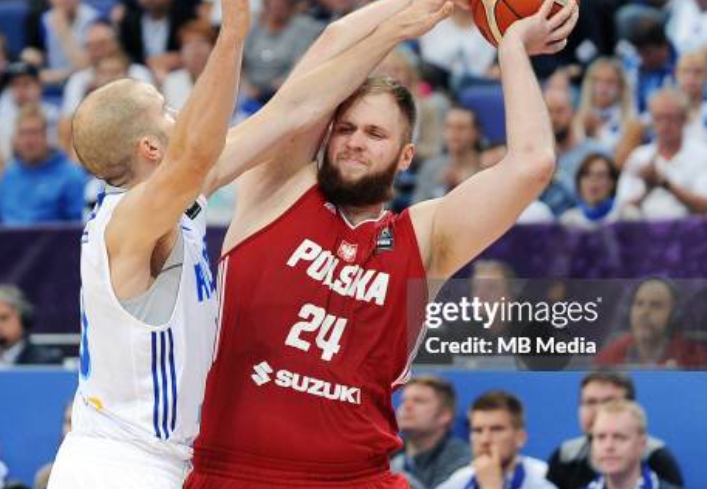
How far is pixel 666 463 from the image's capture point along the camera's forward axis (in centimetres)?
1518

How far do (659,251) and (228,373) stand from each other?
8.35m

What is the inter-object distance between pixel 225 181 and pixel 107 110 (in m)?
0.77

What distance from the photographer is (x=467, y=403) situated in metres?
15.9

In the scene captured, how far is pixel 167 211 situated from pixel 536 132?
140cm

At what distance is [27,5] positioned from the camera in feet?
95.0

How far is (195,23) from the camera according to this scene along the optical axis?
2580 cm

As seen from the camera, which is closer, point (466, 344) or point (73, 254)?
point (466, 344)

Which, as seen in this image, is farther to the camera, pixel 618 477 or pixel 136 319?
pixel 618 477

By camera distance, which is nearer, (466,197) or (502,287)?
(466,197)

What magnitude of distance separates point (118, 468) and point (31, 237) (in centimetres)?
1072

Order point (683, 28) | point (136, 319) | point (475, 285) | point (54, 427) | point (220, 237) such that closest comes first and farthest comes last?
point (136, 319)
point (475, 285)
point (54, 427)
point (220, 237)
point (683, 28)

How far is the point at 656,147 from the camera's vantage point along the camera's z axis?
21.4 metres

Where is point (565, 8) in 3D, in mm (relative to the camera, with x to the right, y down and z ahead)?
(685, -763, 11335)

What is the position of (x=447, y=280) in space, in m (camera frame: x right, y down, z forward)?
(0.34, 0.13, 12.61)

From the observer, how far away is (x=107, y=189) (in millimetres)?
10723

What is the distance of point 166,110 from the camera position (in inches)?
424

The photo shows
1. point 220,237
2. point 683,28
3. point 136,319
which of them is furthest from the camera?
point 683,28

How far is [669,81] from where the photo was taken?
22956 millimetres

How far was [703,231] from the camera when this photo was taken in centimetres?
1904

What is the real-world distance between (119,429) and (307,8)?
15.9 metres

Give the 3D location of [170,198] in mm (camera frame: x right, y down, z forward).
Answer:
(-512, -128, 9837)

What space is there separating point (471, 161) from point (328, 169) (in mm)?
10617
